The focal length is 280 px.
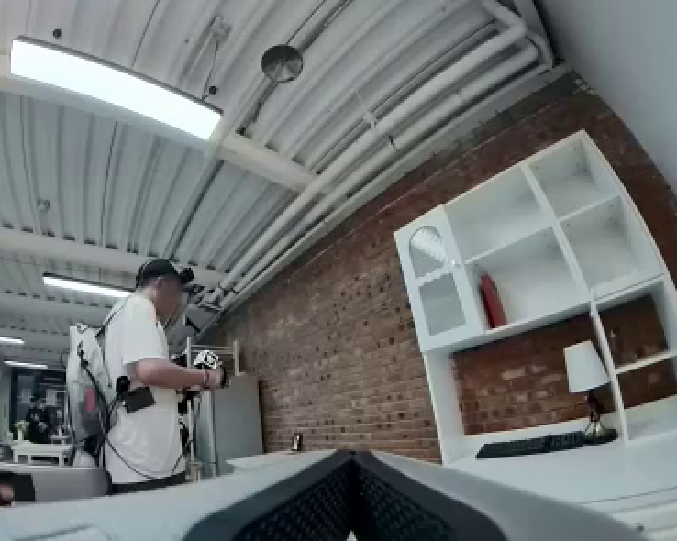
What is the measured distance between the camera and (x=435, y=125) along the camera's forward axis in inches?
62.86

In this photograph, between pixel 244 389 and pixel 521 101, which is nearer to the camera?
pixel 521 101

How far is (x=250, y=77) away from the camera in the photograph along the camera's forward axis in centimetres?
150.5

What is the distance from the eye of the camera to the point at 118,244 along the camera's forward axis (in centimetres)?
269.5

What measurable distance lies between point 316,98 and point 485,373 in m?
1.986

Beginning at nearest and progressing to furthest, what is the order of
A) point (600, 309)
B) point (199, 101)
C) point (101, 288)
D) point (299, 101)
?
1. point (600, 309)
2. point (199, 101)
3. point (299, 101)
4. point (101, 288)

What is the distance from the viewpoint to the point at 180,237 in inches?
111.14

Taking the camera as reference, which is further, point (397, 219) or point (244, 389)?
point (244, 389)

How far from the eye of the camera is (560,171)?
1.039m

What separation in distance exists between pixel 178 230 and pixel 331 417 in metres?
2.329

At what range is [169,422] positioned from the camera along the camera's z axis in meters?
0.874

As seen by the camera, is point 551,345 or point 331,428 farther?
point 331,428

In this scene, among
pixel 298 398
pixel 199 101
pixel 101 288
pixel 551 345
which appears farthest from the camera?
pixel 101 288

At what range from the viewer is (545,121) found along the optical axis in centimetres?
126.1

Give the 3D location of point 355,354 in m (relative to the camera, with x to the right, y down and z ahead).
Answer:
(0.113, 0.594, 1.891)

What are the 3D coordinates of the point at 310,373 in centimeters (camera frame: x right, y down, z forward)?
(-23.9, 84.9, 219.9)

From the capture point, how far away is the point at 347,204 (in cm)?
212.0

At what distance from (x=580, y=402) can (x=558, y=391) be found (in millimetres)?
110

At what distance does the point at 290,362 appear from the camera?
243.6 cm

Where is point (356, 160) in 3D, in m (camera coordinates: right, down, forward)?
(0.111, -0.710, 1.768)

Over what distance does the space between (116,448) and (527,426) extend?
1.698m

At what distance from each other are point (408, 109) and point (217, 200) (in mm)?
1804

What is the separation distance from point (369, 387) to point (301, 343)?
856 millimetres
